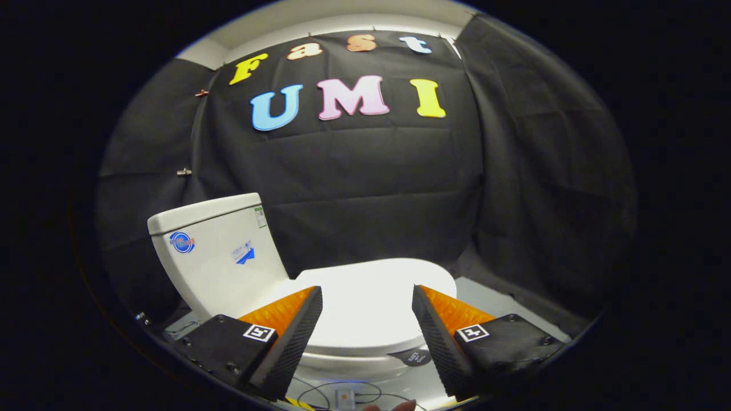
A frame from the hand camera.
Of the two, pixel <288, 160> and the tank at <214, 257>, the farther is pixel <288, 160>.
Of the two, pixel <240, 197> and pixel <292, 259>, the farther is pixel <292, 259>.
Of the two, pixel <469, 177> and the pale floor at <485, 297>, the farther is pixel <469, 177>.
The pale floor at <485, 297> lies at a distance from pixel <292, 259> of about one hundred three centimetres.
Taking depth into account, pixel <240, 197> and the tank at <214, 257> are twenty-one centimetres apart.
The distance between the lens and pixel <465, 131> is eighty-four centimetres.
